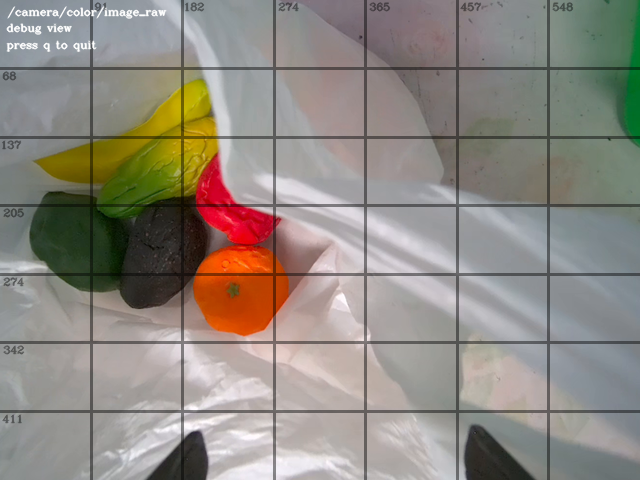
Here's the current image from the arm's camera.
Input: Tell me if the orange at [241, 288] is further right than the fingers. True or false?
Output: False
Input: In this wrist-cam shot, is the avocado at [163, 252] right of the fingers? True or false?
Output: False
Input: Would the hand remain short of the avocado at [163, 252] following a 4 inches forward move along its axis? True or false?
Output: True
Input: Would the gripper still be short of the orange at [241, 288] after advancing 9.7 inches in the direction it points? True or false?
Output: False
